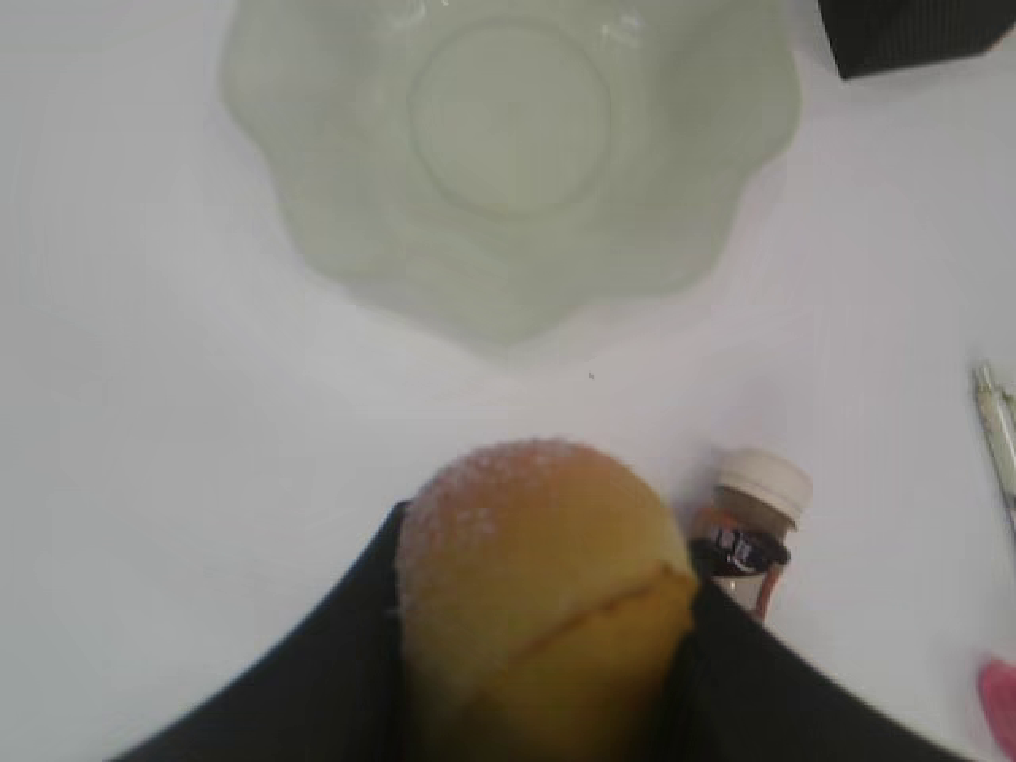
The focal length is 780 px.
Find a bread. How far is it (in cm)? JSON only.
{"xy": [548, 586], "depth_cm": 7.6}
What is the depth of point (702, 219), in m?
0.30
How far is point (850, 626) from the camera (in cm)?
31.9
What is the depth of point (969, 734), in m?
0.31
